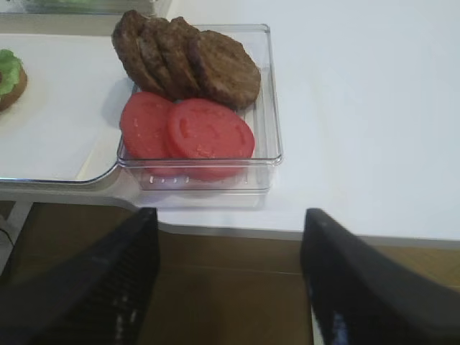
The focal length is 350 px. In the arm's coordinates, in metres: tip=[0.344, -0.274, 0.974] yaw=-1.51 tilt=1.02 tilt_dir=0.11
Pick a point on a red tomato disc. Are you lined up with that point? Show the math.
Red tomato disc: pixel (144, 115)
Spot straight below the gripper: (246, 330)
Gap right in the picture ≈ -0.083 m
Gap up in the picture ≈ 0.162 m
Picture right, in the arm's axes = (cos(yaw), sin(yaw)) = (cos(-1.51), sin(-1.51)) = (0.061, -0.998)
Picture up, in the arm's axes = (-sin(yaw), cos(yaw)) = (0.998, 0.061)
Move = gap right × picture right + gap up × picture up = -0.083 × (0.061, -0.998) + 0.162 × (0.998, 0.061) = (0.157, 0.093) m
Target = tip + move = (0.344, -0.274) + (0.157, 0.093) = (0.501, -0.181) m
Length of the move = √(0.157² + 0.093²) = 0.182 m
Lined up (within 0.02 m)? 0.182 ≥ 0.02, so no
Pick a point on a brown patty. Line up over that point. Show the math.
Brown patty: pixel (227, 73)
Spot straight below the gripper: (246, 330)
Gap right in the picture ≈ -0.013 m
Gap up in the picture ≈ 0.233 m
Picture right, in the arm's axes = (cos(yaw), sin(yaw)) = (cos(-1.51), sin(-1.51)) = (0.061, -0.998)
Picture up, in the arm's axes = (-sin(yaw), cos(yaw)) = (0.998, 0.061)
Move = gap right × picture right + gap up × picture up = -0.013 × (0.061, -0.998) + 0.233 × (0.998, 0.061) = (0.232, 0.027) m
Target = tip + move = (0.344, -0.274) + (0.232, 0.027) = (0.576, -0.247) m
Length of the move = √(0.232² + 0.027²) = 0.234 m
Already lined up (within 0.02 m)? 0.234 ≥ 0.02, so no
